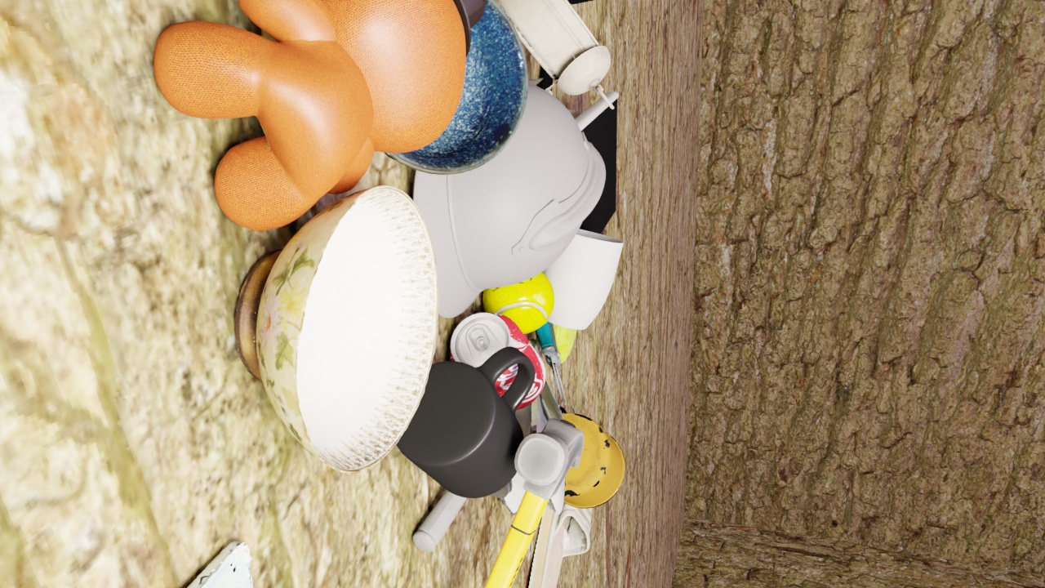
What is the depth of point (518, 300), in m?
0.653
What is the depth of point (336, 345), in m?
0.358
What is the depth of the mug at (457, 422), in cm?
56.0
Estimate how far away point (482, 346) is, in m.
0.616
